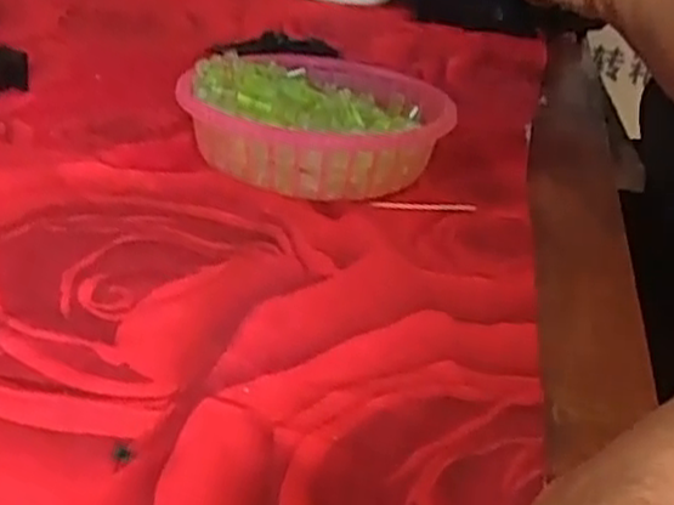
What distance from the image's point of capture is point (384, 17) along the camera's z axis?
97.5 cm

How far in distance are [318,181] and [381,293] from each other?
10.0cm

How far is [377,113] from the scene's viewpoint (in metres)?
0.550

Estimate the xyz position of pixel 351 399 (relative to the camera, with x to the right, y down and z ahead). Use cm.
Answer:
(0.6, 5.7, 35.1)

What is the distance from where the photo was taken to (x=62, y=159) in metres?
0.525

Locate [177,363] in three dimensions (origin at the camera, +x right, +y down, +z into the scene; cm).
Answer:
(-6.2, 4.3, 35.4)

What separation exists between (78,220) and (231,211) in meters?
0.080

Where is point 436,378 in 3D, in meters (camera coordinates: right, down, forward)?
(0.040, 0.051, 0.365)

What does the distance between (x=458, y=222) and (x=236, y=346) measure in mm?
190

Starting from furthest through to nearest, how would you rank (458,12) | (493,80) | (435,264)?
(458,12) > (493,80) > (435,264)

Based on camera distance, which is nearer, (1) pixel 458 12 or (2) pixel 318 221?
(2) pixel 318 221

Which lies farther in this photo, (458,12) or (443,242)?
(458,12)

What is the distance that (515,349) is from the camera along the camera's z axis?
0.400 m

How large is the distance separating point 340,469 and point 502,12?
780 millimetres

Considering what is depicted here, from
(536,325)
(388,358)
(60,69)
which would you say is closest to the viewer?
(388,358)

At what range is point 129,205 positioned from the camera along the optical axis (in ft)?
1.603

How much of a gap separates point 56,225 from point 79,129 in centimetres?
14.6

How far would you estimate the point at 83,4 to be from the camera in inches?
35.95

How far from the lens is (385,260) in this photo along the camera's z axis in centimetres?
45.8

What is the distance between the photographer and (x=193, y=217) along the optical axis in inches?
19.02

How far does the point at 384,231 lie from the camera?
1.620ft

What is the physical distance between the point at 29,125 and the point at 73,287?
7.93 inches

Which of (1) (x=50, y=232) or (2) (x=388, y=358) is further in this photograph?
(1) (x=50, y=232)
